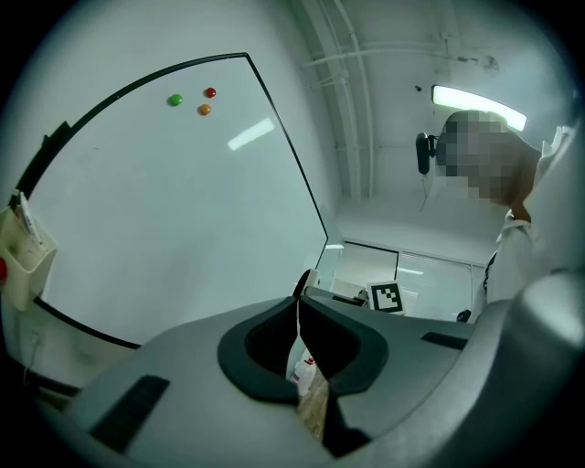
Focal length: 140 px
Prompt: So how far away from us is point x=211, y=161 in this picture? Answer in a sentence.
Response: Relative to the camera, point x=211, y=161 sits at a depth of 31 cm.

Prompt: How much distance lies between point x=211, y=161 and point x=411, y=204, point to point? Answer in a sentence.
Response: A straight line from point x=211, y=161 to point x=411, y=204 would be 335 cm long.

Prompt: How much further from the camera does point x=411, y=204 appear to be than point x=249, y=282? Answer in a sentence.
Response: The depth gap between point x=249, y=282 and the farther point x=411, y=204 is 184 cm.

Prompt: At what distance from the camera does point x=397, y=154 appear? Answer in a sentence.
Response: The z-distance from the camera to point x=397, y=154 is 187 cm.

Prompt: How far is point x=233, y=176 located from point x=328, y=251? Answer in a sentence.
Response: Measured point to point, point x=233, y=176 and point x=328, y=251 are 169 cm apart.

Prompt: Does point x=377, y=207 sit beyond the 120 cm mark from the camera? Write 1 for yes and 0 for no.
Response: 1

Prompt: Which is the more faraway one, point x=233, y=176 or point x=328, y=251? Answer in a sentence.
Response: Checking point x=233, y=176 against point x=328, y=251, the farther from the camera turns out to be point x=328, y=251.

